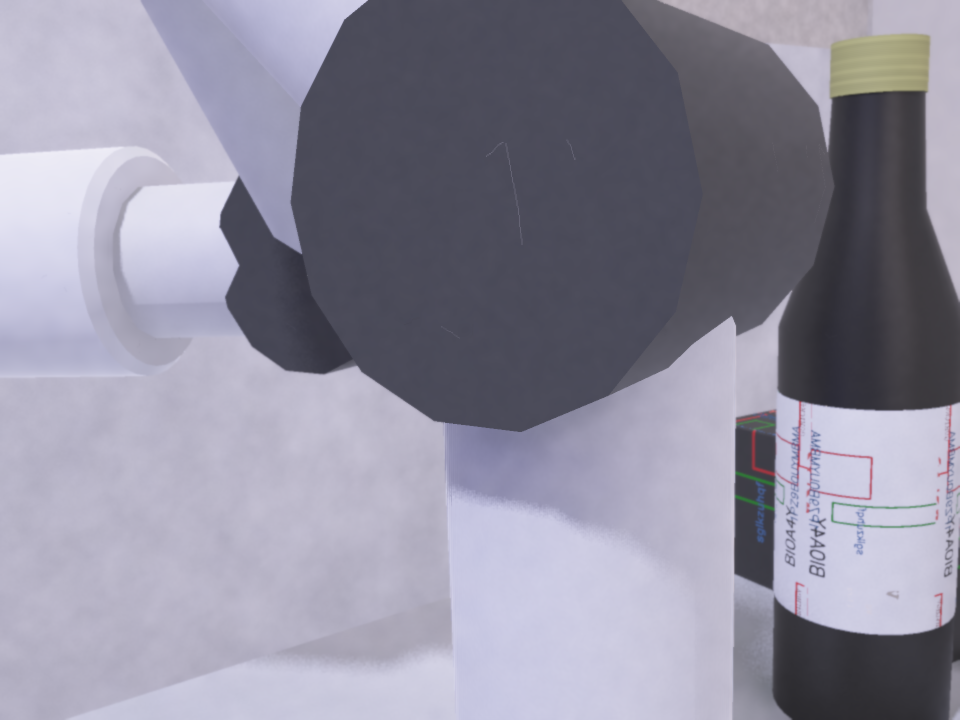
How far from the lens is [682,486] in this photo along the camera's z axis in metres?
0.137

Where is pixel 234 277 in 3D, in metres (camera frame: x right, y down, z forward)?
(-0.068, -0.023, 0.268)

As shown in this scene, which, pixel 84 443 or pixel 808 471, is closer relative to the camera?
pixel 808 471

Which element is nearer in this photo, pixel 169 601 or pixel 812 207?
pixel 812 207

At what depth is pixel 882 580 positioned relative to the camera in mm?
315

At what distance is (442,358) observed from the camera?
0.422 ft

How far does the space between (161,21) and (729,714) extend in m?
0.175

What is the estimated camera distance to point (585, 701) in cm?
14.0

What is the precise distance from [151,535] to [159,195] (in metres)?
0.447

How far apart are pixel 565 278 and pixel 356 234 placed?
0.032m

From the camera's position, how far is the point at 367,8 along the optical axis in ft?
0.413

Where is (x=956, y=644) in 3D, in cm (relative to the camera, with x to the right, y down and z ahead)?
(18.5, 11.1, 37.7)

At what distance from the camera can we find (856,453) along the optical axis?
311mm

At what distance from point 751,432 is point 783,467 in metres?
0.117

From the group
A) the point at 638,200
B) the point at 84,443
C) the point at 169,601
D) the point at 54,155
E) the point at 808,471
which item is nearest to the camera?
the point at 638,200

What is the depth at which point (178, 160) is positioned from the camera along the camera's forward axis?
65.2 centimetres

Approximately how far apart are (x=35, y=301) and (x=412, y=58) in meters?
0.187

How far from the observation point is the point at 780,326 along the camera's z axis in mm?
333

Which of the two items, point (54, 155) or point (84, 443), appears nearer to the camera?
point (54, 155)

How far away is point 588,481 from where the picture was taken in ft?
0.440

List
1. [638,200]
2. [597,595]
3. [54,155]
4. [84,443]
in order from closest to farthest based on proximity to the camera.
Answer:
[638,200]
[597,595]
[54,155]
[84,443]

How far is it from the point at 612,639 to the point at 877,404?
0.201 metres

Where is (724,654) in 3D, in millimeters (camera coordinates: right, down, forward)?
(37, 45, 149)
